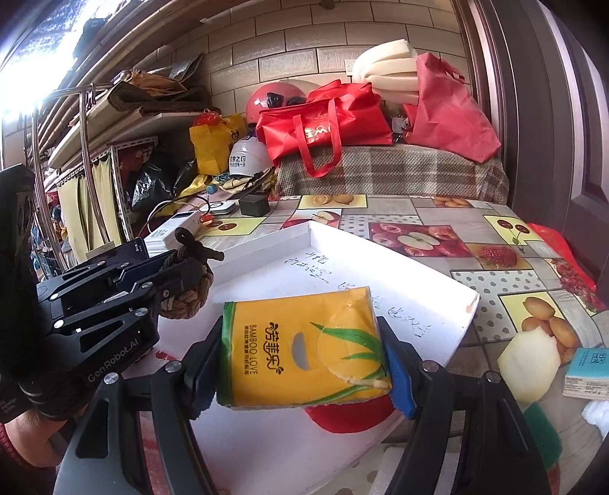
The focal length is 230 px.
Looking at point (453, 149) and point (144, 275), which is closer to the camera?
point (144, 275)

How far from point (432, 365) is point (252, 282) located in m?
0.238

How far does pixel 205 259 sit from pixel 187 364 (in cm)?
10.9

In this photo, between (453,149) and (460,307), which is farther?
(453,149)

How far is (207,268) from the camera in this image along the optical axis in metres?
0.177

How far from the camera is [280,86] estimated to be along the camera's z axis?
0.691 metres

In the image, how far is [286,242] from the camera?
0.322 m

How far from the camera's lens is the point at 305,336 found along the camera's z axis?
0.309ft

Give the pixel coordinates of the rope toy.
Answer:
[190, 293]

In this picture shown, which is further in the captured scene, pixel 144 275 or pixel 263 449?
pixel 144 275

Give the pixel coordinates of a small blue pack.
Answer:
(586, 369)

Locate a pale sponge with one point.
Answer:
(529, 366)

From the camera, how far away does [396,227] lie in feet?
1.277

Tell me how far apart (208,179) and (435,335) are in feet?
3.122

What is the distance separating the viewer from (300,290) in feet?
0.857

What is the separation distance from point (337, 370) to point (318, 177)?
2.140 feet

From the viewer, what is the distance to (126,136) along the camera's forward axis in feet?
2.188

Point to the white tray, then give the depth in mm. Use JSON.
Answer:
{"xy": [400, 289], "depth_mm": 232}

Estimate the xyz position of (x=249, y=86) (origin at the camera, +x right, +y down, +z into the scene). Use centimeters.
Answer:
(-24.7, -80.4, 86.4)

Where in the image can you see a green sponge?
(541, 430)

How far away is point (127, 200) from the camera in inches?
33.11

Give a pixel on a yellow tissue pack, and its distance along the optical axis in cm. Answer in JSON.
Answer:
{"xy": [301, 354], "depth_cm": 8.9}

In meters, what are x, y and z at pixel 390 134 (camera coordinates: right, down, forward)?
(0.267, -0.374, 0.601)
